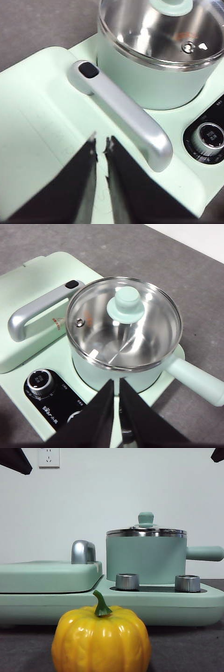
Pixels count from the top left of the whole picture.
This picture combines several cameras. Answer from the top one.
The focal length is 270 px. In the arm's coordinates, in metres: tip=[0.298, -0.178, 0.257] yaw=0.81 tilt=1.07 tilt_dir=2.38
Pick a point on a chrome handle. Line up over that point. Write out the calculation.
Chrome handle: at (125, 112)
Spot straight below the gripper: (102, 215)
Gap right in the picture ≈ 0.022 m
Gap up in the picture ≈ 0.079 m
Picture right, in the arm's axes = (cos(yaw), sin(yaw)) = (cos(0.81), sin(0.81)) = (0.689, 0.724)
Picture up, in the arm's axes = (-sin(yaw), cos(yaw)) = (-0.724, 0.689)
Move = gap right × picture right + gap up × picture up = 0.022 × (0.689, 0.724) + 0.079 × (-0.724, 0.689) = (-0.042, 0.070) m
Goal = tip + move = (0.298, -0.178) + (-0.042, 0.070) = (0.256, -0.108) m
Distance to move = √((-0.042)² + 0.070²) = 0.082 m
Lined up before the move (within 0.02 m)? 0.082 ≥ 0.02, so no
